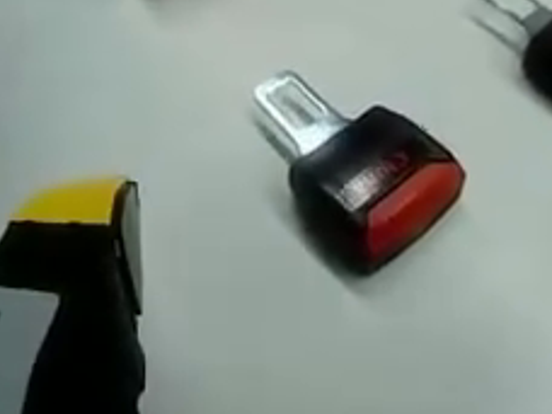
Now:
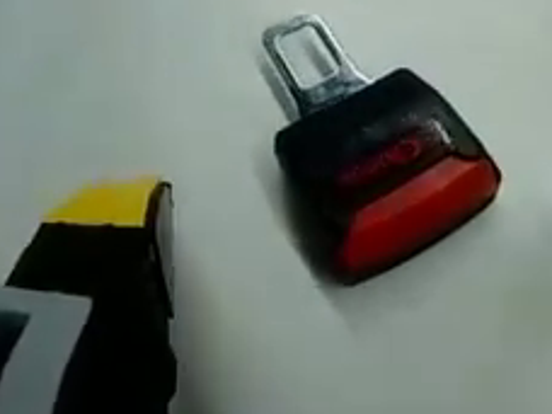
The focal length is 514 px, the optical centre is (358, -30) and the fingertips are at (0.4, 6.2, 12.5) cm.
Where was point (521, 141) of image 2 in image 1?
[471, 151]
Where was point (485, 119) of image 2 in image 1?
[440, 139]
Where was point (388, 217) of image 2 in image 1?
[393, 213]
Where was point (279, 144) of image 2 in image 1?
[293, 174]
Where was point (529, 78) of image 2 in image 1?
[467, 104]
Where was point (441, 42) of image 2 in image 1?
[394, 84]
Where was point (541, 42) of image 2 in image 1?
[470, 76]
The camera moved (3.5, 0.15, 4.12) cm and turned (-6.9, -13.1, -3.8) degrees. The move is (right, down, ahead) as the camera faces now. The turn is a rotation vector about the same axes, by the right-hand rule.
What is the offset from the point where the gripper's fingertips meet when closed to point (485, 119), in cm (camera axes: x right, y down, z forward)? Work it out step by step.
In image 1: (440, 139)
Lens distortion: small
Without the rotation = (440, 139) rotated by (6.9, 13.1, 3.8) degrees = (552, 90)
Disparity in x = 552 - 485 = 67 px
Pixels from centre = 552 - 358 = 194 px
Depth = (focal length * move right - pixels from centre * move ahead) / disparity = (514 * 3.5 - 194 * 4.12) / 67 = (1799 - 799.28) / 67 = 999.72 / 67 = 14.9 cm
Right of the camera: about 3.9 cm
Down from the camera: about 4.6 cm
Offset = (right, down, depth) - fingertips = (3.9, 4.6, 14.9) - (0.4, 6.2, 12.5) = (3.5, -1.6, 2.4) cm
Between the fingers? no
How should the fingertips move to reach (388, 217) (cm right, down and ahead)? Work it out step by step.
In image 1: (393, 213)
Lens distortion: significant, but it mostly cancels in the depth
Without the rotation = (393, 213) rotated by (6.9, 13.1, 3.8) degrees = (496, 154)
Disparity in x = 496 - 388 = 108 px
Pixels from centre = 496 - 358 = 138 px
Depth = (focal length * move right - pixels from centre * move ahead) / disparity = (514 * 3.5 - 138 * 4.12) / 108 = (1799 - 568.56) / 108 = 1230.44 / 108 = 11.4 cm
Right of the camera: about 0.7 cm
Down from the camera: about 6.0 cm
Offset = (right, down, depth) - fingertips = (0.7, 6.0, 11.4) - (0.4, 6.2, 12.5) = (0.3, -0.2, -1.1) cm
Between the fingers? yes
